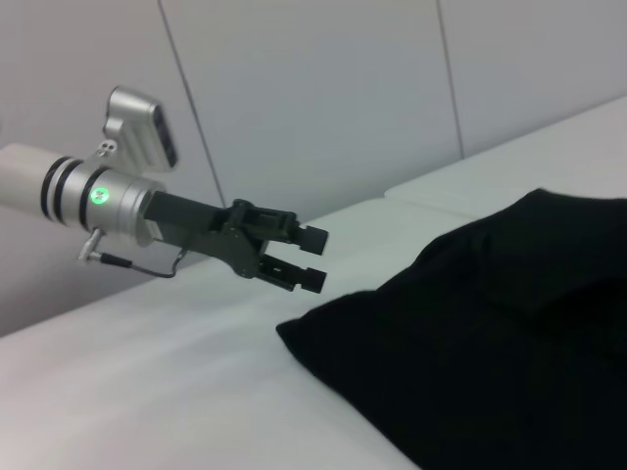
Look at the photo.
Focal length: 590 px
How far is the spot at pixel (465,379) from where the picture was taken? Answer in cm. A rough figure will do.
approx. 40 cm
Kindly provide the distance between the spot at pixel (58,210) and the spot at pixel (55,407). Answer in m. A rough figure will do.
approx. 0.17 m
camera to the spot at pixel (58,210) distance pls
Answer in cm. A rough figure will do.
approx. 50 cm
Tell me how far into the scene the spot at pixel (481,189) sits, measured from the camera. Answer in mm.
approx. 787 mm
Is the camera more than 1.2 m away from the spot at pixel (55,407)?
no
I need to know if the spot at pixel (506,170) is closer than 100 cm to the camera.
yes
